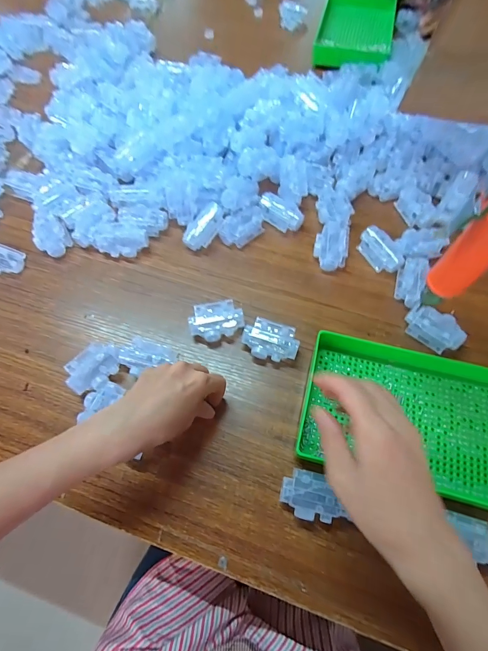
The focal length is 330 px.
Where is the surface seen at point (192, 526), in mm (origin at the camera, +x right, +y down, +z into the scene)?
(-53, 210, 324)

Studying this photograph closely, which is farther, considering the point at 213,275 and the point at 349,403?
the point at 213,275

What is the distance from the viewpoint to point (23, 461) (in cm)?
25.3

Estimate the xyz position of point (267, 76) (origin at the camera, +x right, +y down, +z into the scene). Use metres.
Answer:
(0.039, -0.399, 0.577)

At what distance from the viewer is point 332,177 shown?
53.5 cm

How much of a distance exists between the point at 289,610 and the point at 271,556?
6.05 inches

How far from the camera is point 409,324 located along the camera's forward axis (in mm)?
433

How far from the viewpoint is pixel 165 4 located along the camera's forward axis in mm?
829

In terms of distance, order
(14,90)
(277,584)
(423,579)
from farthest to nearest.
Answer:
(14,90) > (277,584) > (423,579)

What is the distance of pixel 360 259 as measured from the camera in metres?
0.49

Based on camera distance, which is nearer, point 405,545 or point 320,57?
point 405,545

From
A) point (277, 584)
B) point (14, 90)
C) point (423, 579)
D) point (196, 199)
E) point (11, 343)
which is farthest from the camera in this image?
point (14, 90)

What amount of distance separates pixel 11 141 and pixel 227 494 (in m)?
0.69

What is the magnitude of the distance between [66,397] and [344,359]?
34.2 cm

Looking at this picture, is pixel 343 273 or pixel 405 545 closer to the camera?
pixel 405 545

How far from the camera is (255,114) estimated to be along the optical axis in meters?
0.55

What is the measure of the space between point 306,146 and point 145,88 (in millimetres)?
285

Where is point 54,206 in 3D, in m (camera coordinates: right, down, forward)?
(-0.282, -0.173, 0.506)

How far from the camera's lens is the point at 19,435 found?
364mm

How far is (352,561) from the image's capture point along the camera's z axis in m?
0.31

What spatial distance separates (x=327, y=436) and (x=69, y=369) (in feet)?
0.99

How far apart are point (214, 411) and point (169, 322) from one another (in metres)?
0.14

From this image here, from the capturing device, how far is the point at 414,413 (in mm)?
369
